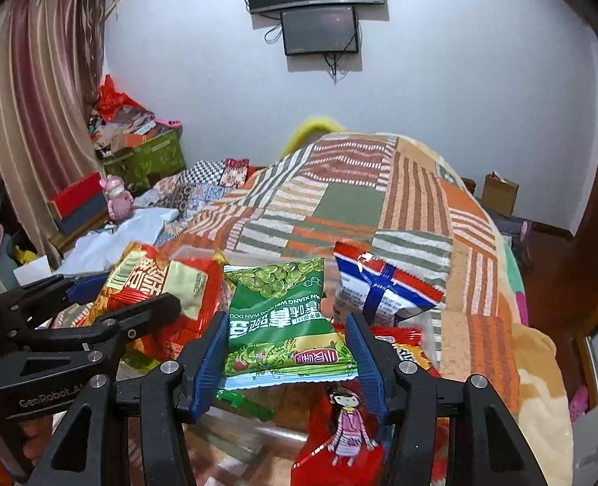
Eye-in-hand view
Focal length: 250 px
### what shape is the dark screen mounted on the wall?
roughly rectangular

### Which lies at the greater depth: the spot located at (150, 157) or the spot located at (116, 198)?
It's the spot located at (150, 157).

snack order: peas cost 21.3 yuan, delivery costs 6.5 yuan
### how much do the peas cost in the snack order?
the peas cost 21.3 yuan.

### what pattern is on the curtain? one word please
striped

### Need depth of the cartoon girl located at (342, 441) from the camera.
2.9in.

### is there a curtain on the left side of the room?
yes, a curtain hangs on the left side.

